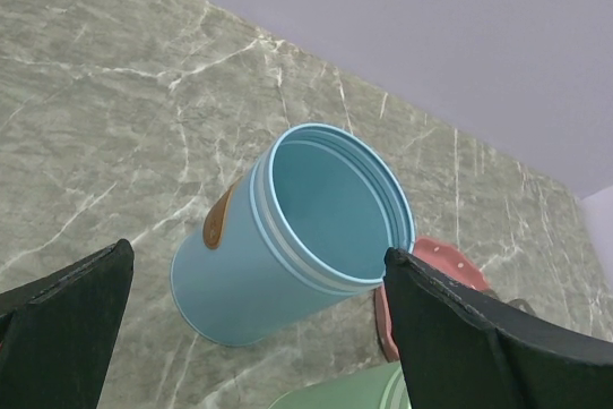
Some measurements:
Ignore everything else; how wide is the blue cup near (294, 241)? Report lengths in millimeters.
roughly 96 millimeters
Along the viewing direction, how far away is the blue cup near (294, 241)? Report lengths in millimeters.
It's 228 millimeters away.
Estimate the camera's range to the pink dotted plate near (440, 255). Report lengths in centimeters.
Roughly 51.3 centimeters from the viewpoint.
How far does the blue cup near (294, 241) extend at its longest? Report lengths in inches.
7.2 inches.
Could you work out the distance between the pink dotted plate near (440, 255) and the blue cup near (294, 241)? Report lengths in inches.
Around 13.4 inches, point to point.
